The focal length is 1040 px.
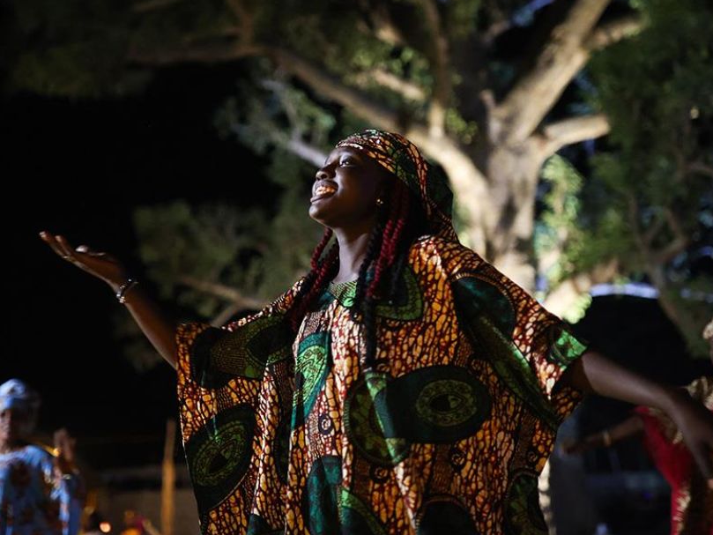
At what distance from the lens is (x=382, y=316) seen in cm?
275

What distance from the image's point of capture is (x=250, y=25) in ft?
35.4

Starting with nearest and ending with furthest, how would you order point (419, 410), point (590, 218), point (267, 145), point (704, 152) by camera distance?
point (419, 410) < point (704, 152) < point (590, 218) < point (267, 145)

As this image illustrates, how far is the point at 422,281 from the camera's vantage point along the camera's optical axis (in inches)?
110

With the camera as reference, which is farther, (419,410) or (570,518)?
(570,518)

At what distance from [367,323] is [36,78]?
30.6 feet

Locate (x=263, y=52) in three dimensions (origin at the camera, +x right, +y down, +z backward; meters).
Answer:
(-1.01, -2.31, -11.15)

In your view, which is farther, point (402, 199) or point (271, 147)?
point (271, 147)

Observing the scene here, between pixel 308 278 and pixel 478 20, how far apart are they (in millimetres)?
9589

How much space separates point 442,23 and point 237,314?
23.0 ft

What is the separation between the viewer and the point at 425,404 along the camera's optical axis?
2648 millimetres

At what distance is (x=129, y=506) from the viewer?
53.4 ft

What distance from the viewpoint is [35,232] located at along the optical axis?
44.5 ft

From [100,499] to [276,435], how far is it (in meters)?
14.0

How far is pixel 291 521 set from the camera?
270 centimetres

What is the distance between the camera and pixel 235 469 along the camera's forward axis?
9.84ft

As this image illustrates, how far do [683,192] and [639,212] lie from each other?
0.52 m

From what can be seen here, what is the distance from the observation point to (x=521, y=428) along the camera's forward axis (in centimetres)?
268

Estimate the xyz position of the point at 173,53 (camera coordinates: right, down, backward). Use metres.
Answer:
(-2.04, -2.38, -11.50)

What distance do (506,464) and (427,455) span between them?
224mm

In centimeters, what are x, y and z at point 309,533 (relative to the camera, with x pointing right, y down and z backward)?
(-12, 68, -267)

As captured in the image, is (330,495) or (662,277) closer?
(330,495)

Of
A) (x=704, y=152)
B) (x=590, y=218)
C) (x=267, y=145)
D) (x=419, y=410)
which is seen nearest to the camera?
(x=419, y=410)
